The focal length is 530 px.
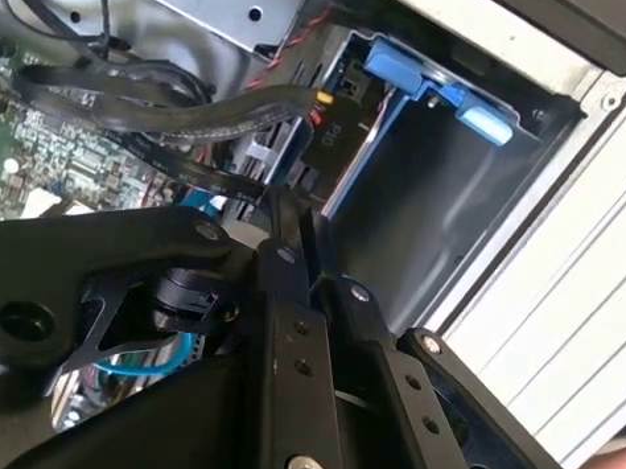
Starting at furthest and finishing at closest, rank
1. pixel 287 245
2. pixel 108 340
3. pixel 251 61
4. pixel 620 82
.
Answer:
pixel 251 61 → pixel 620 82 → pixel 287 245 → pixel 108 340

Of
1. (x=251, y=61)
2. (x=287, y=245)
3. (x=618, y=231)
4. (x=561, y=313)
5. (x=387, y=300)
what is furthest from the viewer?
(x=561, y=313)

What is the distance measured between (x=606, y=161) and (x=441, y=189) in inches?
6.61

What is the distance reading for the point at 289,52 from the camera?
0.20 m

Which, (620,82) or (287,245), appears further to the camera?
(620,82)

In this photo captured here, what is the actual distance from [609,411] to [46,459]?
0.45 metres

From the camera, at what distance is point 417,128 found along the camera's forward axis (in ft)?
0.89

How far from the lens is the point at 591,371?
394 mm

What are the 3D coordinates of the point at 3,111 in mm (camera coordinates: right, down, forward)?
(-175, -70, 283)

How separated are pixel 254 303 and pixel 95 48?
9.13 inches

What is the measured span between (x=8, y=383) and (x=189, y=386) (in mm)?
26

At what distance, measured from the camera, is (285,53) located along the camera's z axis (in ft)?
0.67

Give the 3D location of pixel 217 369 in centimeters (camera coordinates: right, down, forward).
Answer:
(-1.6, 2.2, 8.6)

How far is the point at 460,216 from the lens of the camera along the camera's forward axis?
0.19m

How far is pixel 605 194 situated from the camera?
1.103ft

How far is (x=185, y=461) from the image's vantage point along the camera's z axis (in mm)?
67

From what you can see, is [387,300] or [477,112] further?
[387,300]

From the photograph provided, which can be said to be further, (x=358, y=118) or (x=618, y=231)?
(x=618, y=231)

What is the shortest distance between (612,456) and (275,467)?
0.67 meters

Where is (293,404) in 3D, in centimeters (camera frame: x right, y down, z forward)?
(-0.3, 2.5, 7.6)

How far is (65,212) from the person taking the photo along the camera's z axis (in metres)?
0.30

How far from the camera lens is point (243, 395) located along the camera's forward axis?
82mm

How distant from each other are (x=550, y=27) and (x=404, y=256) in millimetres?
105
